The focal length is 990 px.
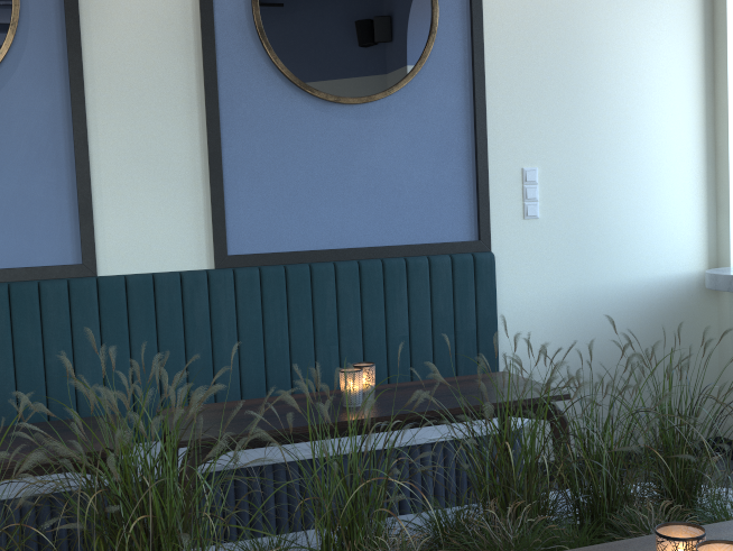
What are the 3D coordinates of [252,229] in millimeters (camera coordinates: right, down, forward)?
(-492, -199, 4339)

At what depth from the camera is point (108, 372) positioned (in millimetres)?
4111

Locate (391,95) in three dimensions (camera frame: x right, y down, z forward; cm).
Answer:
(12, -81, 450)

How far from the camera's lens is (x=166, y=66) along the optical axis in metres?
4.19

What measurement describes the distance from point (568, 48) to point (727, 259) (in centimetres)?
136

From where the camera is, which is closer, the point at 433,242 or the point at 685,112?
the point at 433,242

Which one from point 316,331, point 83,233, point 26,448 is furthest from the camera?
point 316,331

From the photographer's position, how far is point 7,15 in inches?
157

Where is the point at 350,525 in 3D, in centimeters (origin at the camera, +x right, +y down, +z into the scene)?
(-4, 58, 232)

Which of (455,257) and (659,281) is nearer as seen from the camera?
(455,257)

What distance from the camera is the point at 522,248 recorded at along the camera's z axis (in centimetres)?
475

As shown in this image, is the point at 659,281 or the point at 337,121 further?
the point at 659,281

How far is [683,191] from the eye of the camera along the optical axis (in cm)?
501

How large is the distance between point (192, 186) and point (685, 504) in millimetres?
2457

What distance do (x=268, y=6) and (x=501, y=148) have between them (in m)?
1.26

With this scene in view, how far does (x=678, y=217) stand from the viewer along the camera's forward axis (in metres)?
5.01

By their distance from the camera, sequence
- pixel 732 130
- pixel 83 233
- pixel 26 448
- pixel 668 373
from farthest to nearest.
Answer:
pixel 732 130 → pixel 83 233 → pixel 26 448 → pixel 668 373

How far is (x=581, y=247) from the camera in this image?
4.85 metres

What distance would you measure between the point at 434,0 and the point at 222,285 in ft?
5.27

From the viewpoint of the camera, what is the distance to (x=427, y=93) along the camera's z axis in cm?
455

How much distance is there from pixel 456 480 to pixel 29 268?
193cm

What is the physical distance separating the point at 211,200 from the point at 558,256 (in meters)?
1.70

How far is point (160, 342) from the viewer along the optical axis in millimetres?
4170
